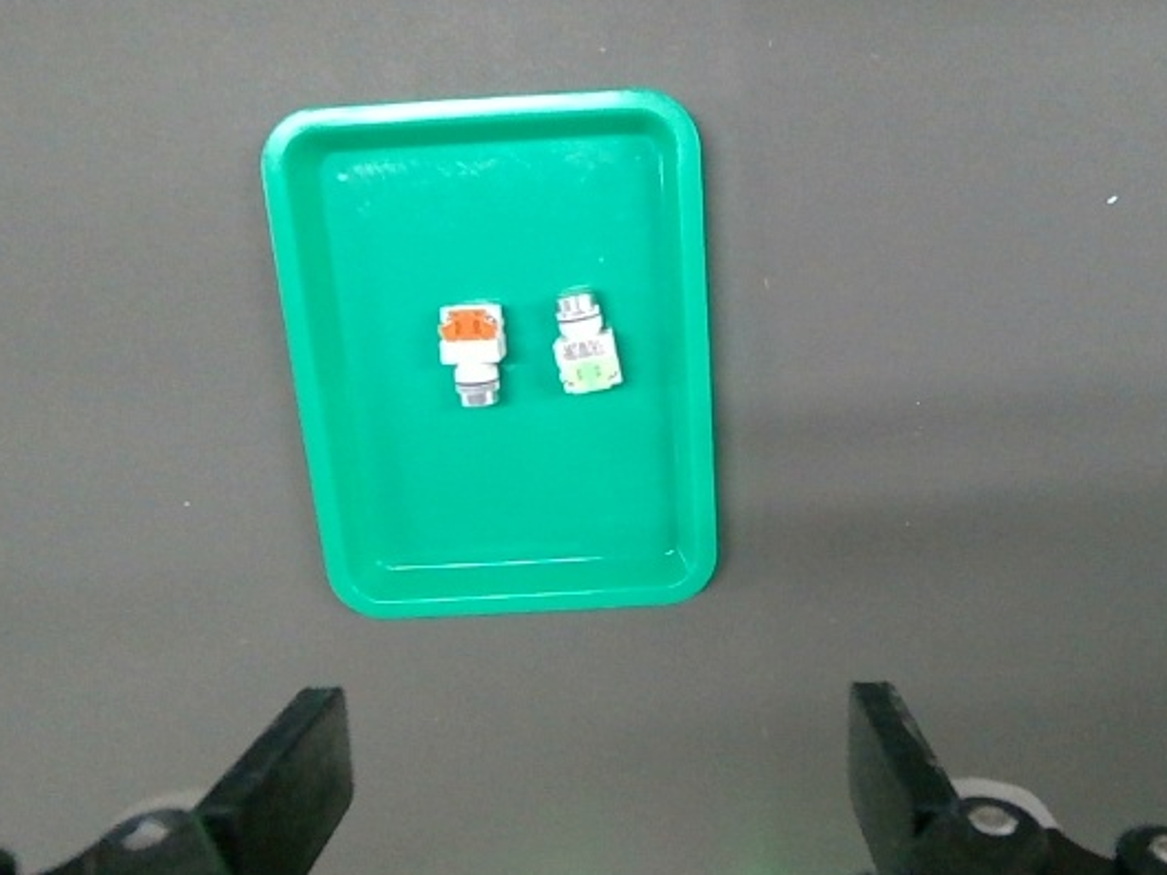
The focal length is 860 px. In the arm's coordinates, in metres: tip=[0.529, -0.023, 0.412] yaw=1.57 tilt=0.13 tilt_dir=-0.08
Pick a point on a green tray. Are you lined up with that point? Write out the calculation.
Green tray: at (549, 498)
Going straight down, the gripper lands at: (647, 377)
Error right in the picture ≈ -0.070 m
Error up in the picture ≈ -0.084 m
Picture right, in the arm's axes = (cos(yaw), sin(yaw)) = (cos(1.57), sin(1.57)) = (0.001, 1.000)
Picture up, in the arm's axes = (-sin(yaw), cos(yaw)) = (-1.000, 0.001)
Move = error right × picture right + error up × picture up = -0.070 × (0.001, 1.000) + (-0.084) × (-1.000, 0.001) = (0.084, -0.070) m
Goal = tip + move = (0.529, -0.023) + (0.084, -0.070) = (0.613, -0.093) m
Distance to move = √(0.084² + (-0.070)²) = 0.109 m
Lined up (within 0.02 m)? 0.109 ≥ 0.02, so no
